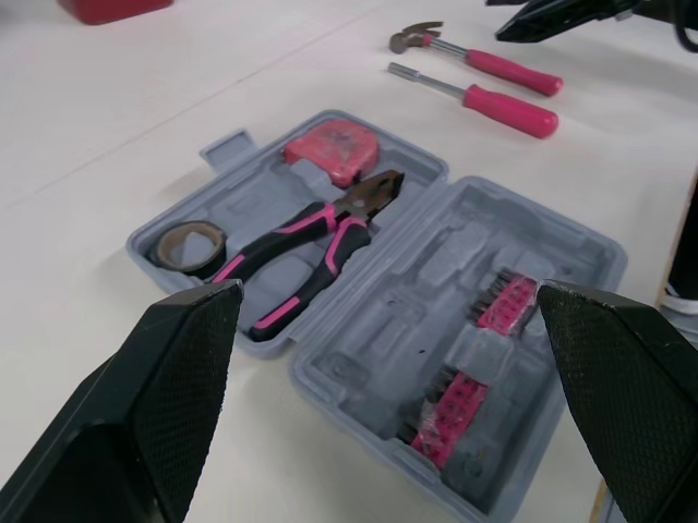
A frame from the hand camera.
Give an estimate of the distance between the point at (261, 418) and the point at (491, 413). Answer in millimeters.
~112 millimeters
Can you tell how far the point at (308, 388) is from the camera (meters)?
Roughly 0.202 meters from the viewpoint.
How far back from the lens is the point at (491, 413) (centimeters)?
20.8 centimeters or so.
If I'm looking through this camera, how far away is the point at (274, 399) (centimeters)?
Maybe 21.5 centimeters.
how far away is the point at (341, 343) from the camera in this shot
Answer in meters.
0.224 meters.
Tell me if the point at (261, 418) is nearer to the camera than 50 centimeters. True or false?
true
